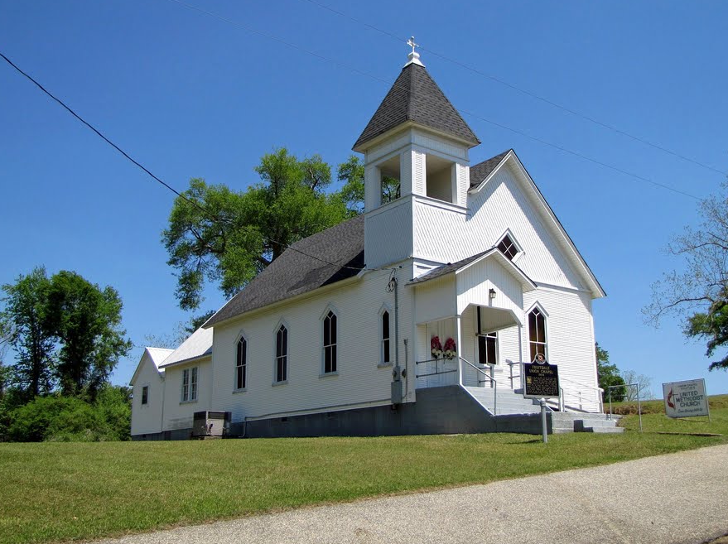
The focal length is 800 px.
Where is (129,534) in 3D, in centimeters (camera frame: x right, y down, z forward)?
(-238, 266, 825)

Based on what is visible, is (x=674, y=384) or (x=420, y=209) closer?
(x=674, y=384)

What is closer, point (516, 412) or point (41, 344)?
point (516, 412)

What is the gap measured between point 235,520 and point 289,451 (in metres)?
7.05

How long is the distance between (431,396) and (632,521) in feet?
39.0

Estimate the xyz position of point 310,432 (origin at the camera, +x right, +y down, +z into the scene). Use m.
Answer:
(-1.72, 5.13, 25.79)

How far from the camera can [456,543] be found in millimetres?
8228

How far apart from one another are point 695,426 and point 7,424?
44187 millimetres

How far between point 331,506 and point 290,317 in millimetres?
18436

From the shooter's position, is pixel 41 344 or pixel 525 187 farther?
pixel 41 344

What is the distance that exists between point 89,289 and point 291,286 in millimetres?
29320

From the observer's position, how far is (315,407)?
25.8m

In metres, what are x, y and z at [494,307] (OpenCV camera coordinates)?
(3.59, 0.98, 22.14)

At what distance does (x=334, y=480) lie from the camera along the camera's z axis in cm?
1146

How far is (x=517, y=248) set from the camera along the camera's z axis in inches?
1016

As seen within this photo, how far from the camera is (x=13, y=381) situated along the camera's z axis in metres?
53.9

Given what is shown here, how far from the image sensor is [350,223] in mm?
30776

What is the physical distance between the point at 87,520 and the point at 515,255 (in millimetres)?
19032

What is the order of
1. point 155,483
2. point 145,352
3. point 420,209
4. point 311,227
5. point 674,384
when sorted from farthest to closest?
point 311,227 → point 145,352 → point 420,209 → point 674,384 → point 155,483

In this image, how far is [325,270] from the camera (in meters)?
27.4

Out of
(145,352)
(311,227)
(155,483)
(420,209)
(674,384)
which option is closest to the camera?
(155,483)

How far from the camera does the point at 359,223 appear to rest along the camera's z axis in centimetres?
2968

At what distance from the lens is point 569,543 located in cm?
836
